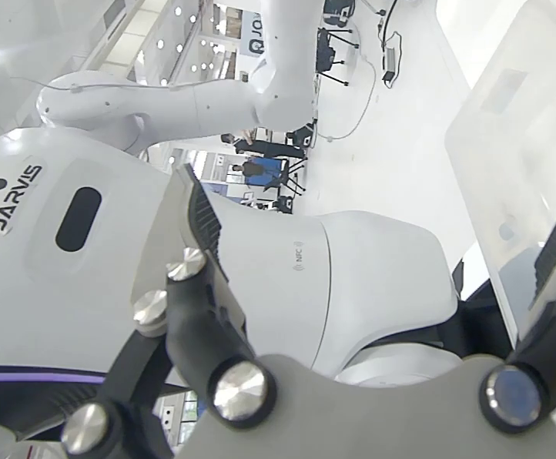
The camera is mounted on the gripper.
Input: Depth estimate for the point at [413, 91], please.
Output: 2.063 m
Input: Depth comparison between the point at [152, 326] and the point at [123, 259]: which is farther?
Output: the point at [123, 259]
Input: what is distance of the point at [374, 373] to the camera
Output: 0.489 m
Input: How far is the point at [125, 270] from me, looking through this camera?
Output: 0.403 m
Input: Find the distance between the point at [140, 174] and the camera.
Output: 0.467 m
Input: Between the point at [123, 259] and the point at [152, 326], what's the distance?
Output: 0.330 m
Input: does the camera sit more than 0.9 m from the point at [110, 353]
(yes/no)
Output: no
Input: Determine the distance from the point at [140, 174] to the point at [413, 91].
Output: 2.026 m
